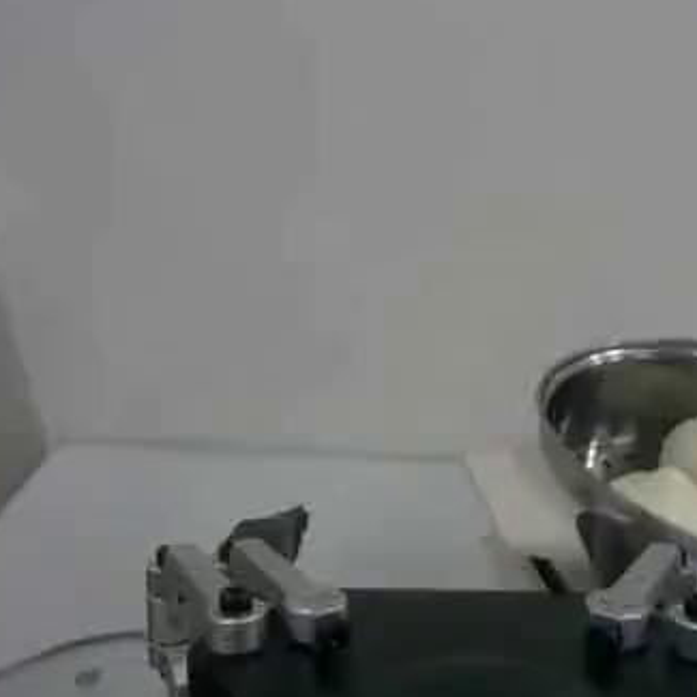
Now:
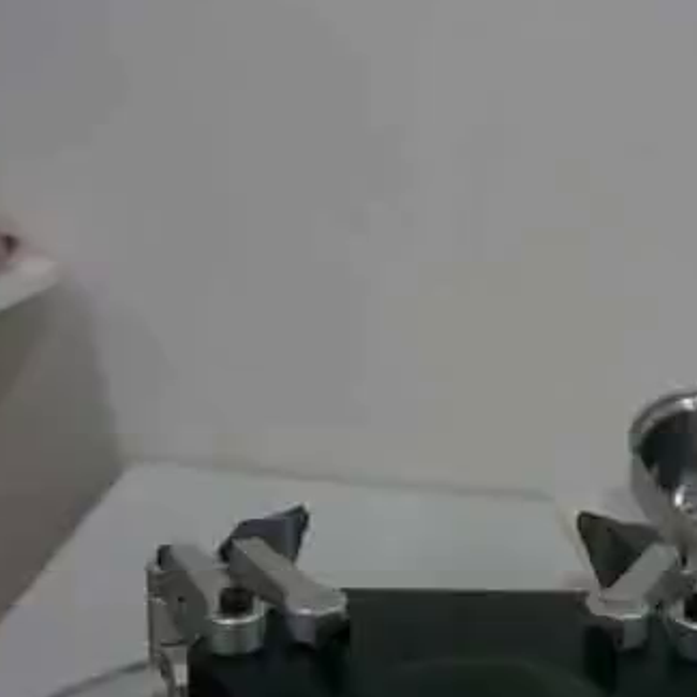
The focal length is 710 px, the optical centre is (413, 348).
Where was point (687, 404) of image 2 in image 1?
[595, 360]
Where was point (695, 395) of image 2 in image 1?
[602, 351]
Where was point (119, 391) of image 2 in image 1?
[38, 371]
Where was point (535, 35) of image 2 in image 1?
out of view
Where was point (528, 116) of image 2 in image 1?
[442, 77]
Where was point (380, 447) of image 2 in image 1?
[311, 414]
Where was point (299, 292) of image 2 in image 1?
[219, 262]
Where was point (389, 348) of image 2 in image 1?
[314, 315]
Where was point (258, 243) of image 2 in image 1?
[174, 213]
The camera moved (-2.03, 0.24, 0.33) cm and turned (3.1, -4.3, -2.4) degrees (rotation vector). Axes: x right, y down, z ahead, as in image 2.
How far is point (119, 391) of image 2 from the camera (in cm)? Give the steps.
In image 1: (38, 371)
Lens distortion: small
Corrected for the turn = (38, 371) rotated by (-3.1, 4.3, 2.4) degrees = (101, 394)
Parallax in x = 101 - 119 = -18 px
Pixels from centre = 101 - 413 = -312 px
Depth = (focal length · move right - pixels from centre · move ahead) / parallax = (710 · (-2.03) - (-312) · 0.33) / (-18) = (-1441.3 - (-102.96)) / (-18) = -1338.34 / (-18) = 74.4 cm
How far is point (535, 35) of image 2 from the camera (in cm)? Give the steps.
In image 1: out of view, so can't triangulate
Depth ≈ 60.7 cm
